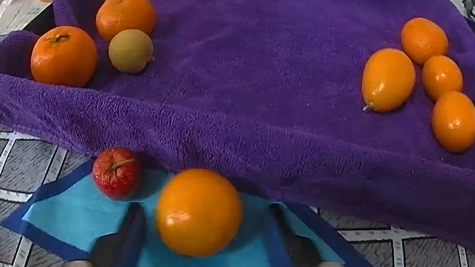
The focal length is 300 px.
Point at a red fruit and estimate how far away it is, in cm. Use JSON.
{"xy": [115, 168], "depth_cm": 12.2}
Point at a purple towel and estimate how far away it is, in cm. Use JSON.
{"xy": [248, 91], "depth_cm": 16.5}
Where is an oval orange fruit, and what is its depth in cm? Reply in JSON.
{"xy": [455, 115], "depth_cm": 12.0}
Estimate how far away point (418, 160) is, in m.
0.096
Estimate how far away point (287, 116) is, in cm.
15.3
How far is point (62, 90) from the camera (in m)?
0.126
